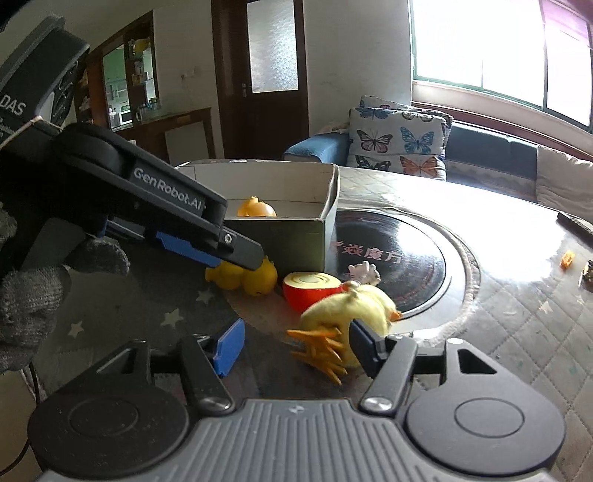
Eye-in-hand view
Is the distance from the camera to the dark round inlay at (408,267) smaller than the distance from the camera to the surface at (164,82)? yes
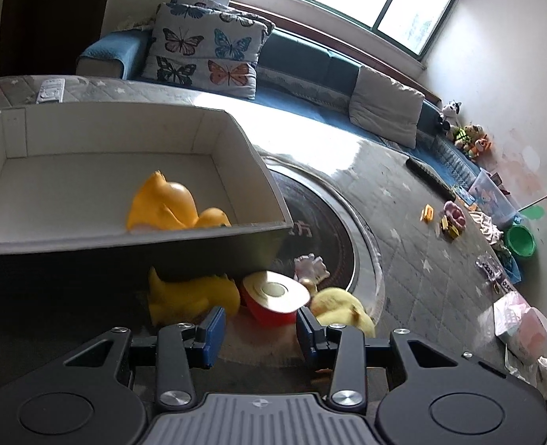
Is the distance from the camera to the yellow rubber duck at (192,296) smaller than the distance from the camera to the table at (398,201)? yes
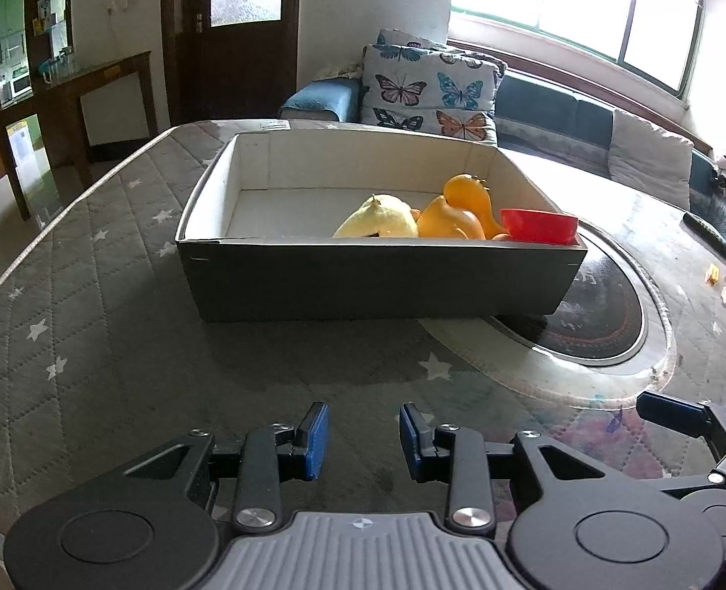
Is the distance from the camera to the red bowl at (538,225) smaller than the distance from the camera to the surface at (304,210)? yes
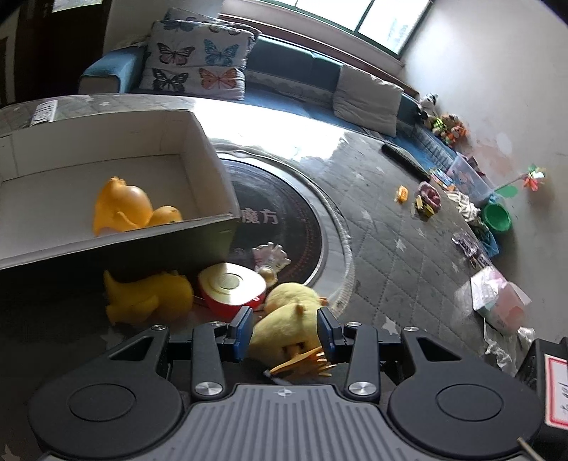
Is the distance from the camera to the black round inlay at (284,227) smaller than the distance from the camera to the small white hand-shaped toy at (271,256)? no
